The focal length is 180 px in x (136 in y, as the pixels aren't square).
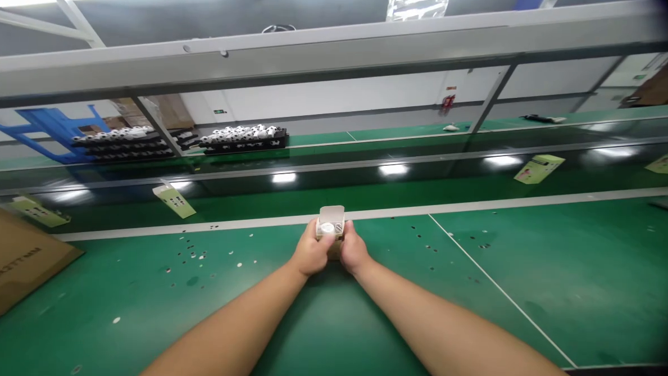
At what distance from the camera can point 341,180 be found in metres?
1.692

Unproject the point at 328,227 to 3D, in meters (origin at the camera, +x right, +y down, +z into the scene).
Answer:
(-0.012, 0.105, 0.356)

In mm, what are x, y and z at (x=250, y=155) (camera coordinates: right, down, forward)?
(-589, -301, 1177)

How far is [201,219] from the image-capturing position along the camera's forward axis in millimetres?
1273

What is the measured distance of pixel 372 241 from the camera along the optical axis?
1.528ft

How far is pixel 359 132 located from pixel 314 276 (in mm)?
1303

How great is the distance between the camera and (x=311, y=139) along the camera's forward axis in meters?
1.342

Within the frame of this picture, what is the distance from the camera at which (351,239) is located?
0.340 metres

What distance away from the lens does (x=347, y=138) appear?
131.2 cm

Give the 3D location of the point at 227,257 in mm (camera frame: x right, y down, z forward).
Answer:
(-264, 230, 416)

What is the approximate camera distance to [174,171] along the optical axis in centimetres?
117.4

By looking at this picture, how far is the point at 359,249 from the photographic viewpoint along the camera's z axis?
33.5cm

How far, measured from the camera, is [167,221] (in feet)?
3.473
